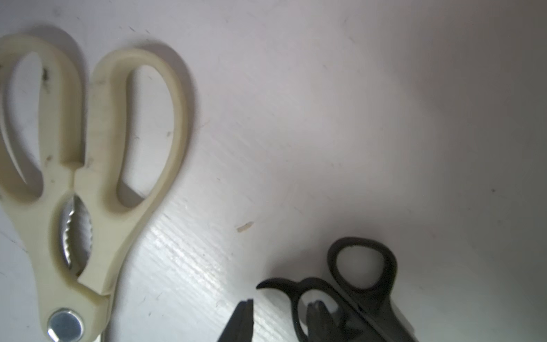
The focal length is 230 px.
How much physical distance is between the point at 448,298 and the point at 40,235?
0.588 feet

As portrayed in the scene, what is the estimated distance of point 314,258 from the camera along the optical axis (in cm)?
10.2

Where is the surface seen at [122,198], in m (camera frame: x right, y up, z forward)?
(-0.063, -0.011, 0.099)

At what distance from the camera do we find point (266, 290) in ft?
0.34

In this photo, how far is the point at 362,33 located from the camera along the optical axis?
0.308 feet

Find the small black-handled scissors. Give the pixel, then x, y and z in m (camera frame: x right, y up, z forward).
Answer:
(380,323), at (0.048, -0.063, 0.102)

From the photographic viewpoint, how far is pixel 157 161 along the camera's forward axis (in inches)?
3.83

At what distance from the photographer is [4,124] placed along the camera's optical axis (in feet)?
0.32

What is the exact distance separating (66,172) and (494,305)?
19.5cm

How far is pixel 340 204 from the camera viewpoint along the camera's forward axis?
0.10 m

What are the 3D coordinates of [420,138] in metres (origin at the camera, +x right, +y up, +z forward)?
(0.061, 0.012, 0.097)

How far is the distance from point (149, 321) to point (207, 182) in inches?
2.58

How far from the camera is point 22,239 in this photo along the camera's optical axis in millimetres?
98

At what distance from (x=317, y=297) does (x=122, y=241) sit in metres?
0.09

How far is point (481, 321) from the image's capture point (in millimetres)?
104
